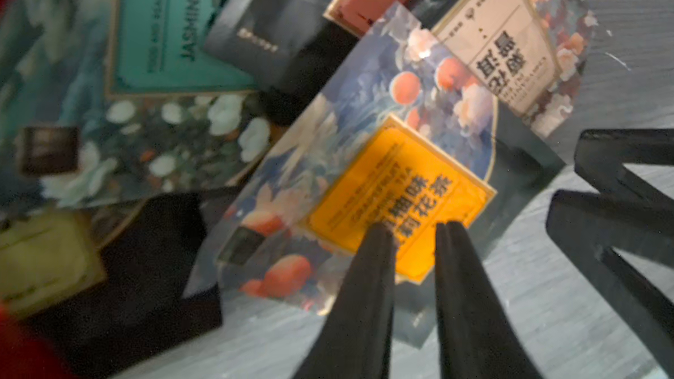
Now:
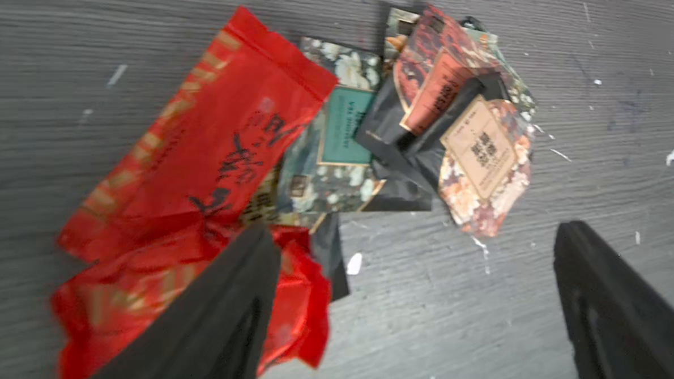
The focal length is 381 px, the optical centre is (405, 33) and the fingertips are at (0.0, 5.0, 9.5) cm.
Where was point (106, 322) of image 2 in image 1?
out of view
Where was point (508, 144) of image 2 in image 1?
[546, 49]
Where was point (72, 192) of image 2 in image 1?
out of view
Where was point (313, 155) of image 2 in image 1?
[87, 80]
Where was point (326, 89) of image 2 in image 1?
out of view
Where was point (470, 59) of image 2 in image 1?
out of view
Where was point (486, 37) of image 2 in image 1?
out of view
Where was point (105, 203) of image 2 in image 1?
out of view
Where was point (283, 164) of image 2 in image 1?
out of view
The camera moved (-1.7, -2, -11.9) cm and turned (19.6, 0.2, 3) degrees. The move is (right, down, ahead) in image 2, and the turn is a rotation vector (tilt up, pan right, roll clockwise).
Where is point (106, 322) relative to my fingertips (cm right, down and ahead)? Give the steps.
Same point in image 1: out of view, so can't triangulate
Estimated depth ≈ 12.0 cm
Right of the camera ≈ -9.5 cm
Down from the camera ≈ 8.6 cm
From the fingertips = (right, down, depth) - fingertips = (-9.5, 8.6, 12.0) - (0.0, 5.0, 9.5) = (-9.5, 3.6, 2.5) cm
Would closing now pinch that exact spot? no
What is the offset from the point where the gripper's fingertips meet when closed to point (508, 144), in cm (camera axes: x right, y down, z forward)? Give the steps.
Same point in image 1: (546, 49)
Lens distortion: small
With the camera's turn undone = (546, 49) rotated by (-19.6, -0.2, -3) degrees = (559, 178)
Disparity in x = 559 - 508 = 51 px
Pixels from centre = 559 - 405 = 154 px
Depth = (focal length * move right - pixels from centre * move ahead) / disparity = (381 * (-1.7) - 154 * (-11.9)) / 51 = (-647.7 - (-1832.6)) / 51 = 1184.9 / 51 = 23.2 cm
Right of the camera ≈ 6.2 cm
Down from the camera ≈ 6.3 cm
From the fingertips = (right, down, depth) - fingertips = (6.2, 6.3, 23.2) - (0.0, 5.0, 9.5) = (6.2, 1.3, 13.7) cm
Would closing now pinch that exact spot? no
